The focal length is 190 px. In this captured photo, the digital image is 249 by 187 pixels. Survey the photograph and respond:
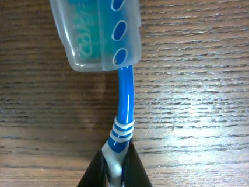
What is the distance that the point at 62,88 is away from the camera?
7.8cm

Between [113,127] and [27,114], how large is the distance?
40mm

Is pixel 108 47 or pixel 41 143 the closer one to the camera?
pixel 108 47

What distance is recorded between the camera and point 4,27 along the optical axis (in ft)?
0.21

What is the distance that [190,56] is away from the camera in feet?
0.25

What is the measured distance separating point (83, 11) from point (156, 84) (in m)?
0.04

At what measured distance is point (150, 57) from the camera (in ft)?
0.24

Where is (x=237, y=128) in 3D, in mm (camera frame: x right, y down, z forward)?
(53, 16, 93)

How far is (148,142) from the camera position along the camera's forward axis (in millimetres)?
95

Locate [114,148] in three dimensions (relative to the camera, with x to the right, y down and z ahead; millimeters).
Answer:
(-5, 25, 85)

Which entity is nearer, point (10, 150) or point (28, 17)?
point (28, 17)

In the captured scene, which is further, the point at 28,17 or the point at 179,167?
the point at 179,167

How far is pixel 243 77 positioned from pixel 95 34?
62 millimetres

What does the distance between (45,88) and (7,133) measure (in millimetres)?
33

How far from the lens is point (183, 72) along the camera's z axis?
79 millimetres

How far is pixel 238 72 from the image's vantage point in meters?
0.08

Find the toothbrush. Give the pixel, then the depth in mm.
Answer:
(125, 98), 76 mm

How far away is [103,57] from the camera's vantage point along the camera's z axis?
6.9 centimetres
